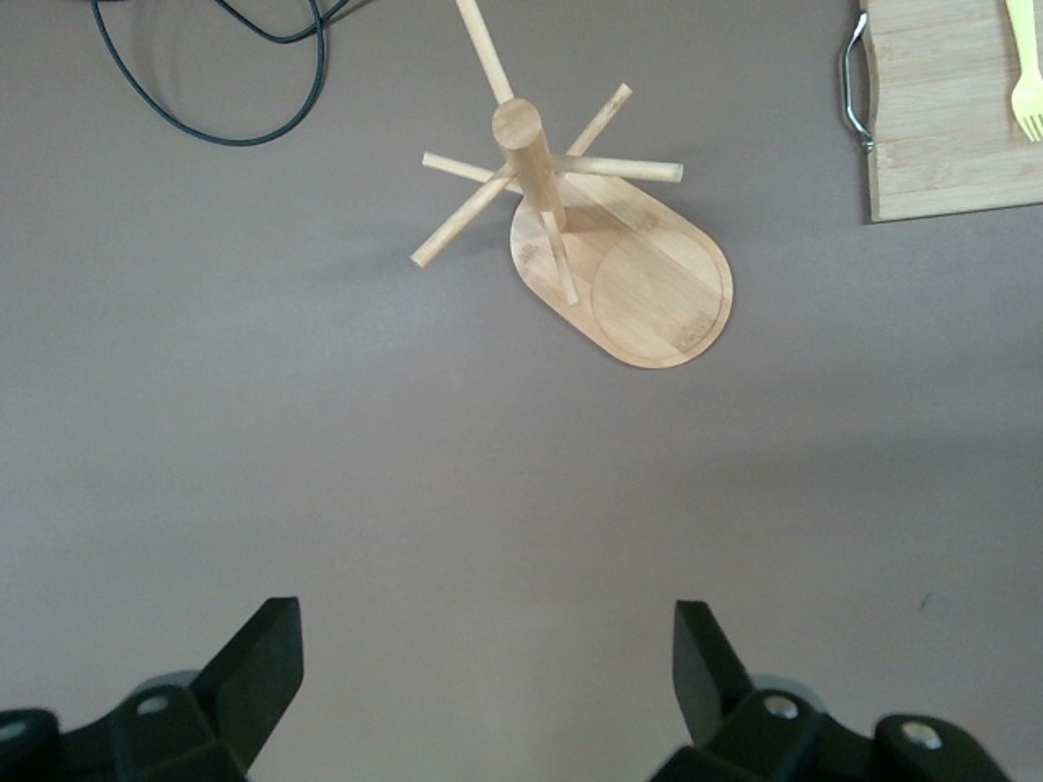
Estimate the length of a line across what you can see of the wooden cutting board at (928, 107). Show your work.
Physical size ~ 11.0 cm
Edges: (871, 110), (1009, 104)
Apparent size = sqrt((1009 - 871)**2 + (110 - 104)**2) = 138 px
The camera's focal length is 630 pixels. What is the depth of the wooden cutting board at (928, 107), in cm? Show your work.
Distance = focal length * physical size / apparent size = 630 * 11.0 / 138 = 50.2 cm
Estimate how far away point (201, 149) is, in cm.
61.6
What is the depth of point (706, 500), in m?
0.604
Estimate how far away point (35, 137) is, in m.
0.631
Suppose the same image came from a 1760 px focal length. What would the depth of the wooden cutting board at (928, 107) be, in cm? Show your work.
Distance = focal length * physical size / apparent size = 1760 * 11.0 / 138 = 140.3 cm
